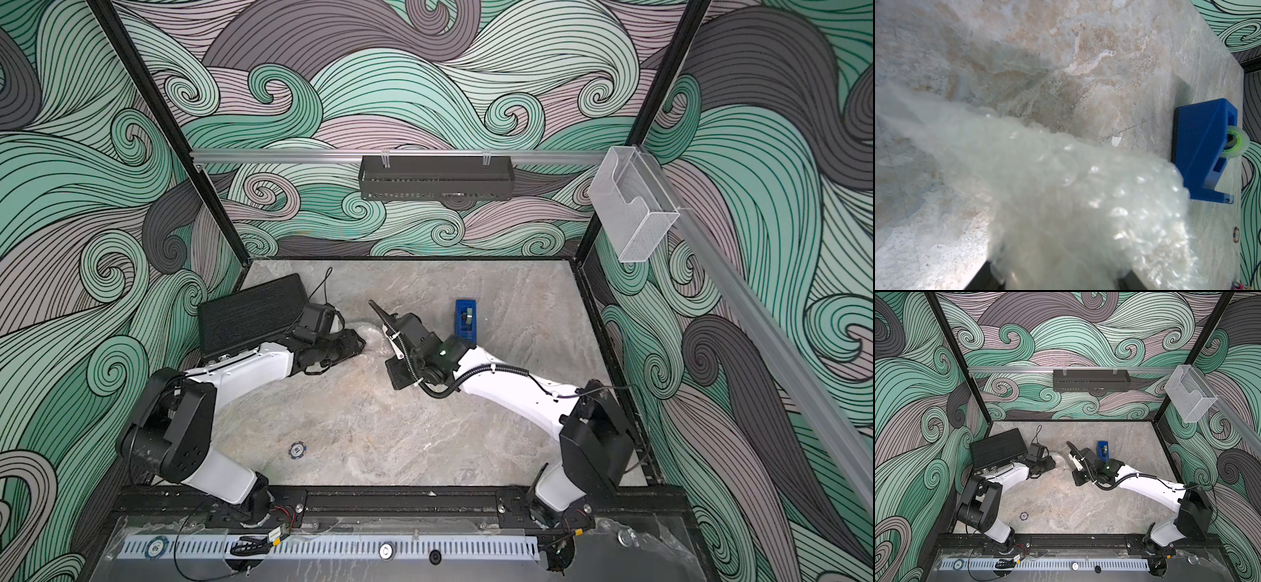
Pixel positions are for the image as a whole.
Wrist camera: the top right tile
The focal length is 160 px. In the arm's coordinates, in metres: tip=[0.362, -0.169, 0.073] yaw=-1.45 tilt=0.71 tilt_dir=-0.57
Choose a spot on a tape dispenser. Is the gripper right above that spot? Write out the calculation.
Tape dispenser: at (1202, 151)
Spot straight below the gripper: (1020, 209)
Offset right in the image ≈ 0.285 m
Offset up in the image ≈ 0.054 m
Image right, in the arm's axes = (cos(yaw), sin(yaw)) = (cos(-1.45), sin(-1.45)) = (0.121, -0.993)
Image up, in the arm's axes = (-sin(yaw), cos(yaw)) = (0.993, 0.121)
Move = offset right × image right + offset up × image up = 0.285 × (0.121, -0.993) + 0.054 × (0.993, 0.121) = (0.088, -0.276) m
New position = tip + move = (0.362, -0.169) + (0.088, -0.276) = (0.450, -0.445) m
Length of the move = √(0.088² + (-0.276)²) = 0.290 m
Lined up (within 0.02 m)? 0.290 ≥ 0.02, so no
